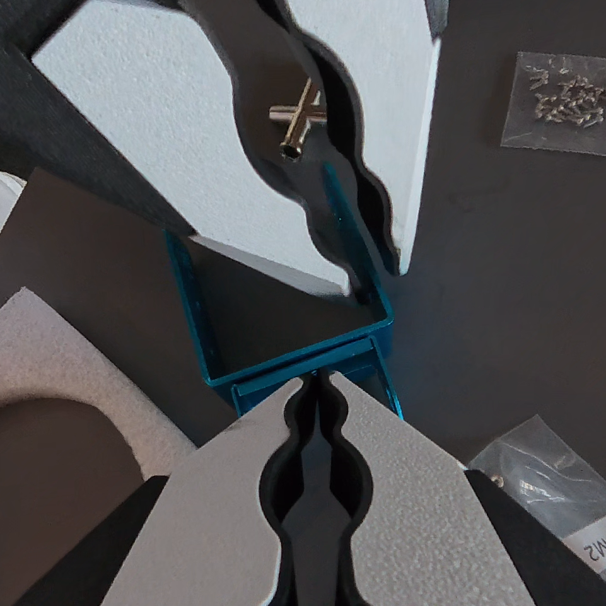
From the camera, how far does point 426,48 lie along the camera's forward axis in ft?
0.38

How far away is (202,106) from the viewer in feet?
0.34

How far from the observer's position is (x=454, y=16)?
22.1 cm

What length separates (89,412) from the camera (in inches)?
6.66

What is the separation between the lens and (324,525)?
0.461 feet

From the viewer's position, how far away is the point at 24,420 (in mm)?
172

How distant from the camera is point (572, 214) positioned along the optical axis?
175 mm

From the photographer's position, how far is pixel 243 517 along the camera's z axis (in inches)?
3.16
